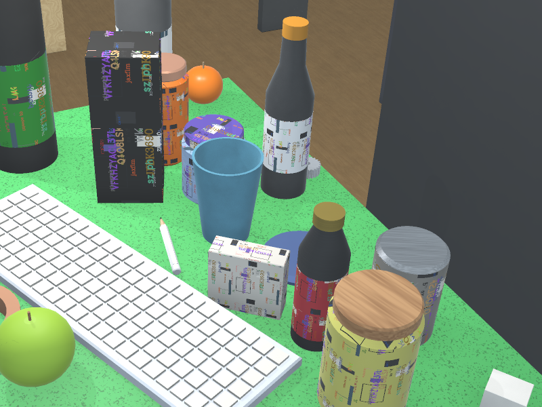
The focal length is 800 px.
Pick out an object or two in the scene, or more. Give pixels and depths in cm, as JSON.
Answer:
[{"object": "keyboard", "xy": [135, 309], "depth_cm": 83.1}, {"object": "bottle", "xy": [288, 117], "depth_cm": 96.4}, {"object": "box", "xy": [248, 277], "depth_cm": 83.0}, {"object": "pencil", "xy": [169, 247], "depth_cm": 92.8}]

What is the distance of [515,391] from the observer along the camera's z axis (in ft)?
2.482

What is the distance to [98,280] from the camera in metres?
0.869

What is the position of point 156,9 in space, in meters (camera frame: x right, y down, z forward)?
(-0.151, -0.255, 1.049)

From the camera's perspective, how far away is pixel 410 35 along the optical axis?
1401 millimetres

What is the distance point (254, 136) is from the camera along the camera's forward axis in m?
1.158

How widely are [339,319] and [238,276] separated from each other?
177 mm

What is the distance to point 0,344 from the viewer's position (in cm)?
72.9

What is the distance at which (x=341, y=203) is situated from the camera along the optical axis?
40.72 inches

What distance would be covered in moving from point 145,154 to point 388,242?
1.099 feet

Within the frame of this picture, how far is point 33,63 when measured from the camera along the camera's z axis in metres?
0.976

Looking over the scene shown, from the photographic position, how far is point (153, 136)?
955 millimetres

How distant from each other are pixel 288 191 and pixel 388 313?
37.5 cm

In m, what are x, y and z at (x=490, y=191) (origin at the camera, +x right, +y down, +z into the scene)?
(0.362, -0.020, 1.316)

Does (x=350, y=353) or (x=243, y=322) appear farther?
(x=243, y=322)

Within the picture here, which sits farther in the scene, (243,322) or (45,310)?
(243,322)

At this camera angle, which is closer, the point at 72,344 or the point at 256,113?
the point at 72,344

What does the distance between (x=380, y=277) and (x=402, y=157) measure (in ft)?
2.710
